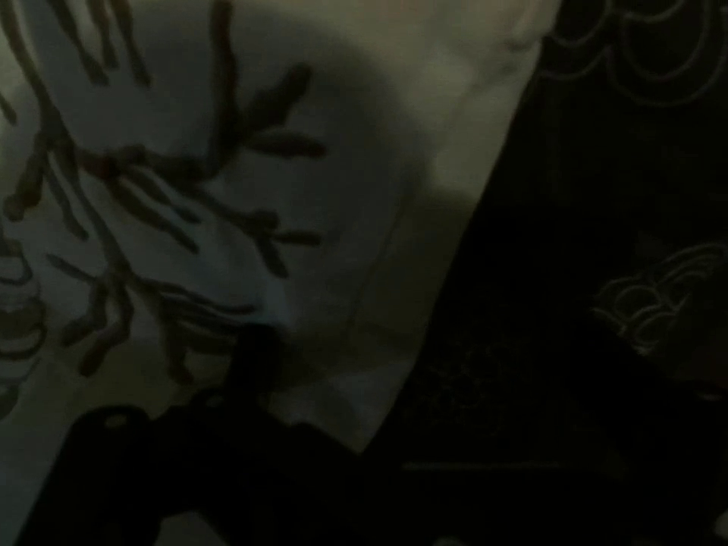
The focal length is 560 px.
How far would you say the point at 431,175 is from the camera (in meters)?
0.13

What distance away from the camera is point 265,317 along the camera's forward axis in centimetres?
15.1

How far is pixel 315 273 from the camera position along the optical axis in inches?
5.65

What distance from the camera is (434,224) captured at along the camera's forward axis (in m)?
0.14

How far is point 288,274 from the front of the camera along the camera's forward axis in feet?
0.47

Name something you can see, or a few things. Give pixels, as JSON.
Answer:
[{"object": "black pillow", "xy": [645, 304]}]
